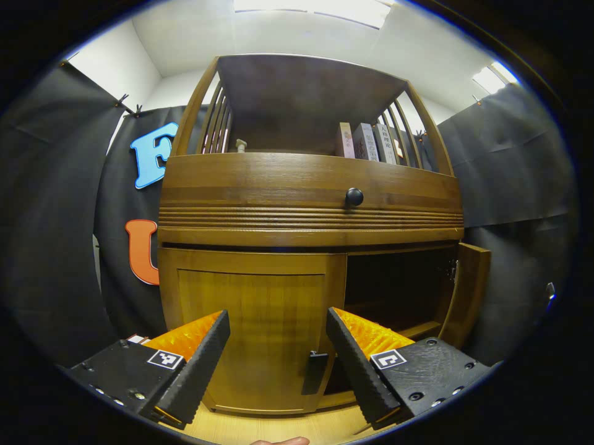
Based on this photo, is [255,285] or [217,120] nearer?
[255,285]

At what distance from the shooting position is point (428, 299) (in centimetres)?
37.1

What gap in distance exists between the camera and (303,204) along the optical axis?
25.3cm

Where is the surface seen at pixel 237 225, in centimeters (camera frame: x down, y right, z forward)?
(0.5, -7.3, 23.4)

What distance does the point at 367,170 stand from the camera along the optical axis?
27.6cm

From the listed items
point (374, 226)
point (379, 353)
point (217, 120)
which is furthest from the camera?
point (217, 120)

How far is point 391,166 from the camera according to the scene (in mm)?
286

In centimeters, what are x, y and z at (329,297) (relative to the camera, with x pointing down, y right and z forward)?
(11.8, 4.6, 25.3)

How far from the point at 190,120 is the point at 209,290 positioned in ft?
1.025

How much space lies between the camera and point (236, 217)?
235 millimetres

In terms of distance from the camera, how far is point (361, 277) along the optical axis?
1.890 feet

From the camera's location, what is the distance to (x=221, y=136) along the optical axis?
0.505m

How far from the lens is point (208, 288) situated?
0.222 m

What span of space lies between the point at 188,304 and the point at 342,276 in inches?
8.45

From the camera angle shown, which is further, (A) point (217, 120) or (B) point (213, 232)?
(A) point (217, 120)

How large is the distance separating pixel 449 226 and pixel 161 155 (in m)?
0.930

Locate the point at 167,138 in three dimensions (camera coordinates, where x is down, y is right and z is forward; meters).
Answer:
(-0.397, -0.524, 0.615)

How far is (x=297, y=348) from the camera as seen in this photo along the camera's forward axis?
0.804 ft

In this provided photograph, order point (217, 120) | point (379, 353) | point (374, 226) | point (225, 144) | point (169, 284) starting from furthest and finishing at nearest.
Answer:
1. point (225, 144)
2. point (217, 120)
3. point (374, 226)
4. point (169, 284)
5. point (379, 353)

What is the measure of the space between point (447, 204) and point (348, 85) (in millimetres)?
476

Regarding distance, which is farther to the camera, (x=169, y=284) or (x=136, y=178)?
(x=136, y=178)

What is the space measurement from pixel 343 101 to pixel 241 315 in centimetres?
70.1

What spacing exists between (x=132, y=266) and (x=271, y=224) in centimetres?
66.7
